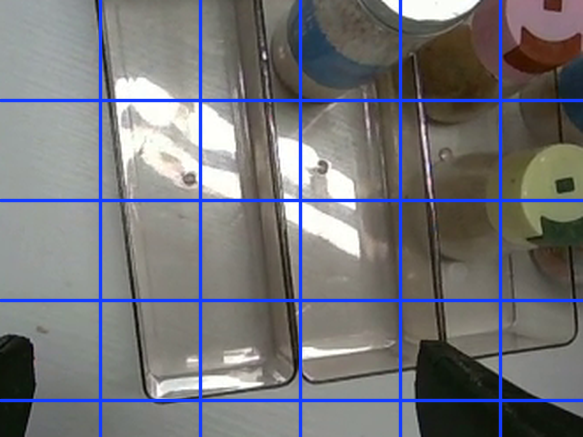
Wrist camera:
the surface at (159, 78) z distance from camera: 15.7 inches
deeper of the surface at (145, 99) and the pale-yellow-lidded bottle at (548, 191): the surface at (145, 99)
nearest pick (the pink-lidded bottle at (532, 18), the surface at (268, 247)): the pink-lidded bottle at (532, 18)
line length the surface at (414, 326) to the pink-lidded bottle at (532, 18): 7.3 inches
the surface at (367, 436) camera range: 16.5 inches
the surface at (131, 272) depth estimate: 14.7 inches
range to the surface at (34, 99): 15.1 inches
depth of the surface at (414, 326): 16.6 inches
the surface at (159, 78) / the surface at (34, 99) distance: 2.8 inches
